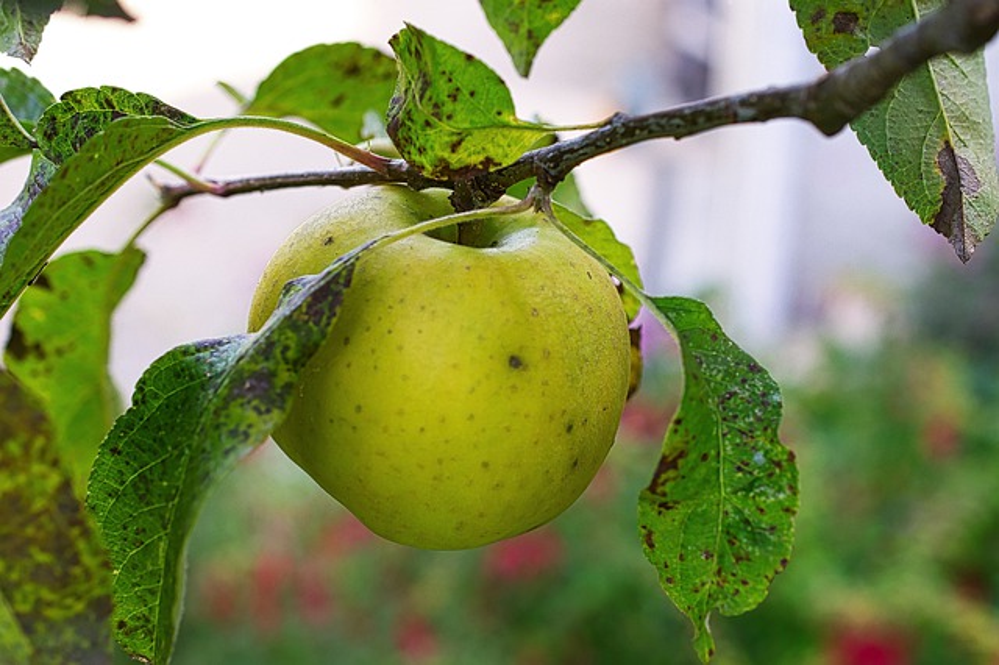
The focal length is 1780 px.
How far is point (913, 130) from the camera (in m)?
0.39
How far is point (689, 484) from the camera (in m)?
0.37
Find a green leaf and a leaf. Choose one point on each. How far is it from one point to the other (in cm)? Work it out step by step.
Green leaf: at (453, 111), depth ≈ 36.2 cm
Leaf: at (95, 117), depth ≈ 36.9 cm
Difference in the image plane ≈ 7.4 cm
Depth difference = 36.9 - 36.2 = 0.7 cm
Straight-line distance = sqrt(difference in the image plane^2 + depth difference^2) = sqrt(7.4^2 + 0.7^2) = 7.4 cm
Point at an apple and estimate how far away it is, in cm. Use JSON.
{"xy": [453, 370], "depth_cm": 35.4}
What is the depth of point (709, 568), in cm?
37.2
